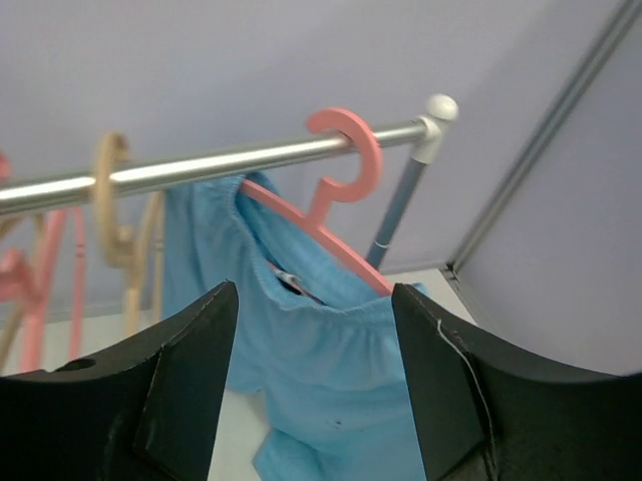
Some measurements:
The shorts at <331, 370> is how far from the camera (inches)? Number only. 16.8
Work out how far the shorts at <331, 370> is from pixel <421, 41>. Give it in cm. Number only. 48.3
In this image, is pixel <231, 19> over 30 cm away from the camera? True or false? true
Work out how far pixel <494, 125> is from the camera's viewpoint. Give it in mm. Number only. 758
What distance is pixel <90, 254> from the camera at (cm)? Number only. 63.9
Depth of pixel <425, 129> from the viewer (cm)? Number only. 35.4
